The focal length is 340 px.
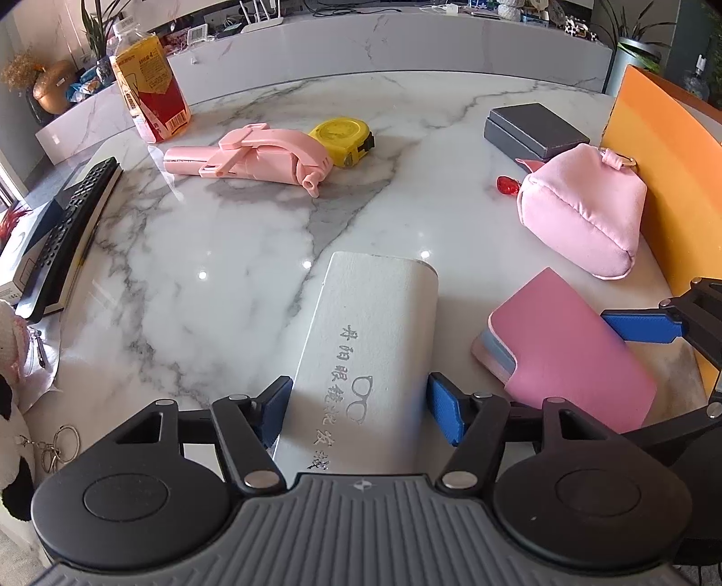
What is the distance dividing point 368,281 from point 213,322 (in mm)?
107

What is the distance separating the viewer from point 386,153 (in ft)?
0.891

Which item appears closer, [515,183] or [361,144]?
[515,183]

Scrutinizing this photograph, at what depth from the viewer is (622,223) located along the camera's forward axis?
15.8 centimetres

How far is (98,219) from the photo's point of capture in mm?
273

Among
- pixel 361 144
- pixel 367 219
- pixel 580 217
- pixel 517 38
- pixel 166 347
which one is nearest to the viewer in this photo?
pixel 580 217

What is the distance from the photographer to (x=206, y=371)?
17.8 cm

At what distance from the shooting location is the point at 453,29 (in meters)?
1.110

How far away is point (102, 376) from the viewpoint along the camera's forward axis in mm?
179

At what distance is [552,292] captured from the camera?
16.2cm

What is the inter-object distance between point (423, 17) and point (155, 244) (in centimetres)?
152.3

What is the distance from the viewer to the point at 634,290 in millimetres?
183

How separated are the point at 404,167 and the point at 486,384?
184 millimetres

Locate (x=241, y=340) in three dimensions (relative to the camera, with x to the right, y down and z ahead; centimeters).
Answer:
(-7.1, 2.2, 18.8)

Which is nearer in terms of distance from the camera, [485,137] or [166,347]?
[166,347]

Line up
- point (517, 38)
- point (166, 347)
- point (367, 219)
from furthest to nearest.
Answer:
point (517, 38) > point (367, 219) > point (166, 347)

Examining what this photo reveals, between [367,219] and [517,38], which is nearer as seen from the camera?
[367,219]

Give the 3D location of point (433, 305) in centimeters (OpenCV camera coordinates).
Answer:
(3.3, 0.2, 15.2)

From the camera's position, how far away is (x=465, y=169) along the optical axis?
0.836 ft

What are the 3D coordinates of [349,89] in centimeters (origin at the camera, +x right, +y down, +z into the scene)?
(-1.6, -26.1, 35.6)

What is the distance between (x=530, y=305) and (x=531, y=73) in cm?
176.7

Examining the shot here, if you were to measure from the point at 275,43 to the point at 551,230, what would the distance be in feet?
5.110

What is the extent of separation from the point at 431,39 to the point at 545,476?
167.0 cm
